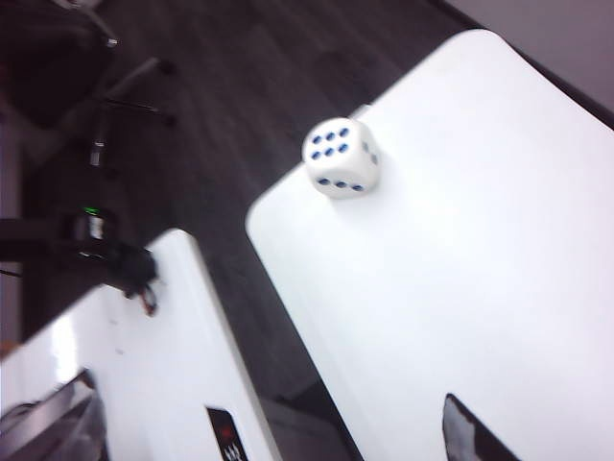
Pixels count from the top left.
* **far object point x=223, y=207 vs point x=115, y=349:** point x=223, y=207
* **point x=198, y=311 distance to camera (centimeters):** 61
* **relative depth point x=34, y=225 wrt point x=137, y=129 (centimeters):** -187
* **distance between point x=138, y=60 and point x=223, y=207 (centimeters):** 145
